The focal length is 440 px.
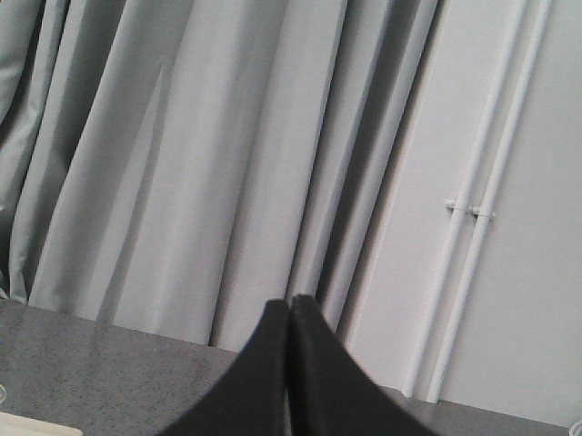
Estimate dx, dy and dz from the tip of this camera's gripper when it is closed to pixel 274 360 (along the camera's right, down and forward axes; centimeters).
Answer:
(-0.4, -0.3, -3.4)

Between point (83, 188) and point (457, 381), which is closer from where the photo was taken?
point (83, 188)

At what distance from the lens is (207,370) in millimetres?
660

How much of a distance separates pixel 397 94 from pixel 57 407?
2.191ft

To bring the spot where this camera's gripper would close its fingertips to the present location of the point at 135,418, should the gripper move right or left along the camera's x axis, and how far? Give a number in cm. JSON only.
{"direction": "left", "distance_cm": 17.2}

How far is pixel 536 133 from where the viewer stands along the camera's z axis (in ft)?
2.62

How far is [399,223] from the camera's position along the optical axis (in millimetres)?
787

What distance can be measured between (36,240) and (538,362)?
0.89 m

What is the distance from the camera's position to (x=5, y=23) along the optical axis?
0.67m

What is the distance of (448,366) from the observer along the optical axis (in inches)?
31.56

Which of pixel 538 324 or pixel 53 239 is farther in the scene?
pixel 538 324

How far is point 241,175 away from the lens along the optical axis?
76.8cm

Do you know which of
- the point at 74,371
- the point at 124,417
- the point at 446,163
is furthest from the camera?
the point at 446,163

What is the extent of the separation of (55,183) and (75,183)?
3.5 cm

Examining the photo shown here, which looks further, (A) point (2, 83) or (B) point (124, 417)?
(A) point (2, 83)

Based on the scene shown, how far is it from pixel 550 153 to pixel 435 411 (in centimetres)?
49.3

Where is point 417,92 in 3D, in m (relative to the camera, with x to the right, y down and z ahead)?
(0.219, -0.206, 0.792)

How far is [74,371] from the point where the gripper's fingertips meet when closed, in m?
0.54

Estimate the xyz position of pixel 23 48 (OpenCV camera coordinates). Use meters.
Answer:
(-0.420, -0.248, 0.695)

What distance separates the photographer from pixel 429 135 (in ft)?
2.58

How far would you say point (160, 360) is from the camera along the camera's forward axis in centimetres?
64.7

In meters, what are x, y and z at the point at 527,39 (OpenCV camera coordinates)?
(0.408, -0.295, 0.786)

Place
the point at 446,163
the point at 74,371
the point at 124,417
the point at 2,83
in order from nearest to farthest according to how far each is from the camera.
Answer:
the point at 124,417 < the point at 74,371 < the point at 2,83 < the point at 446,163

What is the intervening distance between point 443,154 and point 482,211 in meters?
0.12

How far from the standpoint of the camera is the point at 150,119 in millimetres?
764

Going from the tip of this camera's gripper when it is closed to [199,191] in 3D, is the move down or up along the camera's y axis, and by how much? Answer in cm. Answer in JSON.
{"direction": "up", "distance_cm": 6.0}

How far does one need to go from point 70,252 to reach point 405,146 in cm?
58.8
